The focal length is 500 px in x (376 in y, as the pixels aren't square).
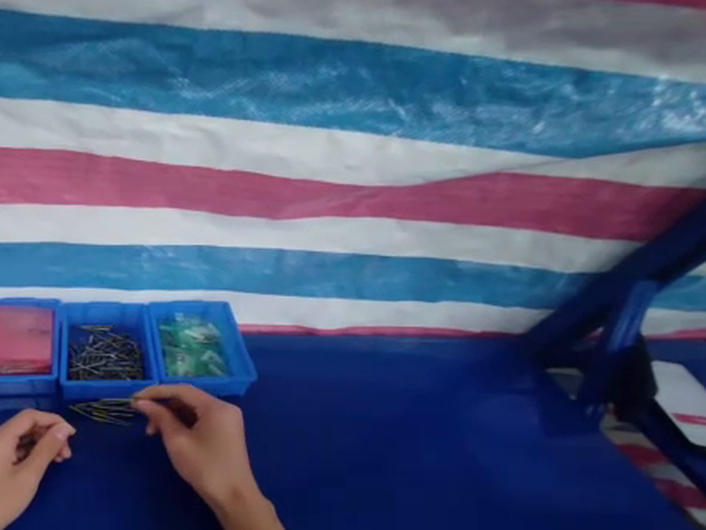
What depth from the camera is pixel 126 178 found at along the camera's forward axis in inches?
17.43

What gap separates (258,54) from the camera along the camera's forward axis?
405 millimetres

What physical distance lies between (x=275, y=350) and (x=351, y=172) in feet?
1.021

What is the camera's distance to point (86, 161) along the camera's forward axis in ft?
1.372

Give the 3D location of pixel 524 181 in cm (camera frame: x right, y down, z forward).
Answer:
(13.8, -9.6, 59.6)

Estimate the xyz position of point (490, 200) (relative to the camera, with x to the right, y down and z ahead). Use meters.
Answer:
(0.118, -0.078, 0.615)

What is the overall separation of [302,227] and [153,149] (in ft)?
0.673

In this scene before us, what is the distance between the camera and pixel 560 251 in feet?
2.211

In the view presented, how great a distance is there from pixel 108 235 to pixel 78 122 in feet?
0.484

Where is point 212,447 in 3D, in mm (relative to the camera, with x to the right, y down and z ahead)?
(-94, 181, 359)

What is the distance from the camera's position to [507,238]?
2.132ft

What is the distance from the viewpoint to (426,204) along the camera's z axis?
0.595 meters

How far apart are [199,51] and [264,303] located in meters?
0.350

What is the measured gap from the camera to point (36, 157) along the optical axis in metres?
0.398

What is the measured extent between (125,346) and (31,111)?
0.320 metres

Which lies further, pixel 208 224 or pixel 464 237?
pixel 464 237

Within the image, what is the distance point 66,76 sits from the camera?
1.184 feet

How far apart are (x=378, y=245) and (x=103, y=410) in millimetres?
378

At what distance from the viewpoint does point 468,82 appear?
18.83 inches
